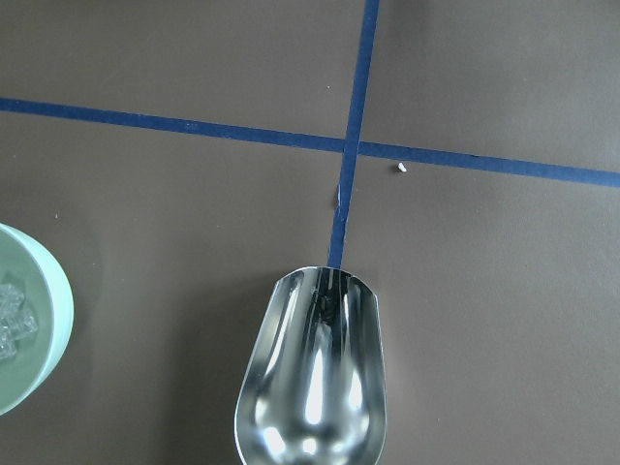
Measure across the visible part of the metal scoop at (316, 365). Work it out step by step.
True size ≈ 9.2 cm
Edge pixels: (248, 365), (383, 365)
Size in the image = 383 - 248 = 135 px
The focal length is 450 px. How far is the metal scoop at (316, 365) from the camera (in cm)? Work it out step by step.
Distance = focal length · true size / size in the image = 450 · 9.2 / 135 = 30.7 cm
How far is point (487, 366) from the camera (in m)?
0.320
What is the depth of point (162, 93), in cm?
33.9
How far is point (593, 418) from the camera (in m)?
0.315
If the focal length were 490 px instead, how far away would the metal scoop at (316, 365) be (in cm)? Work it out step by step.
Distance = focal length · true size / size in the image = 490 · 9.2 / 135 = 33.4 cm
